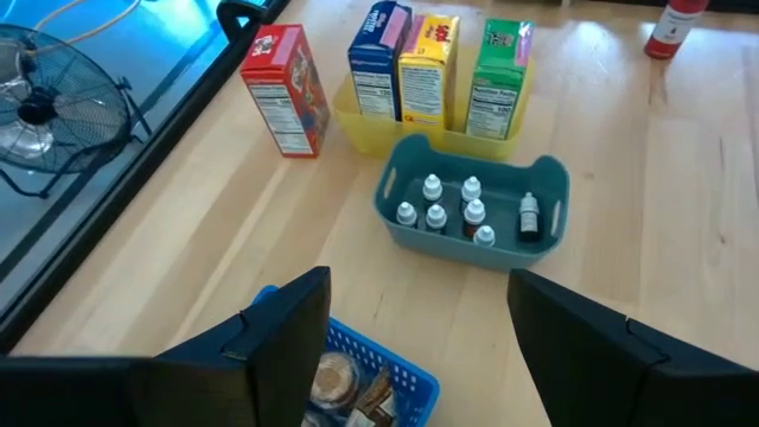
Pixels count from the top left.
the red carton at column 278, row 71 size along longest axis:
136 mm
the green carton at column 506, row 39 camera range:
316 mm
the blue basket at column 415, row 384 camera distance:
267 mm
